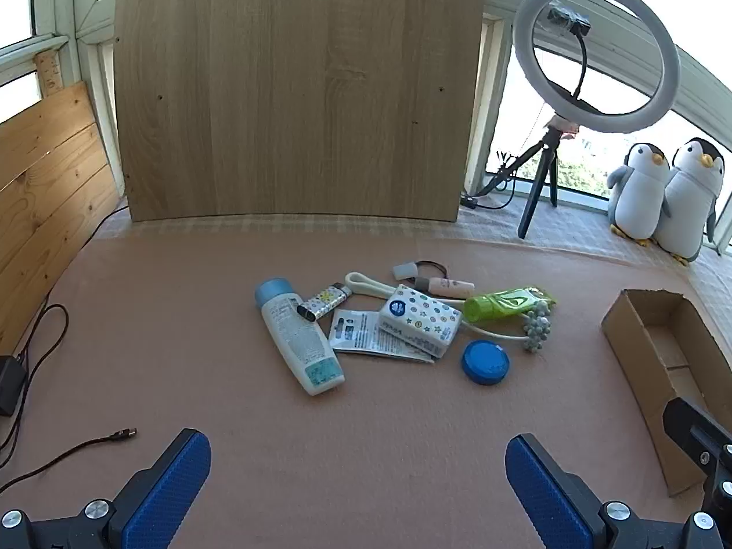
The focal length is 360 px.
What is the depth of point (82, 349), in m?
0.336
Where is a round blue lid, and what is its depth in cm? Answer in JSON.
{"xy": [484, 362], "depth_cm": 34.2}
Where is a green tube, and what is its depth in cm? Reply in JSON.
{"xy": [500, 304], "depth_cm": 37.1}
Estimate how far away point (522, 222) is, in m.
0.521
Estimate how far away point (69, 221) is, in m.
0.427
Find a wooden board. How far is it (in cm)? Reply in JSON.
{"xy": [297, 85], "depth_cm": 40.5}
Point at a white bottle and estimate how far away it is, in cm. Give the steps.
Location: (303, 346)
Edge pixels: (277, 346), (317, 324)
Span in pixels = sqrt((317 - 277)^2 + (346 - 324)^2) = 46 px
Real span ≈ 4.5 cm
Distance = focal length * real span / span in pixels = 360 * 4.5 / 46 = 35.2 cm
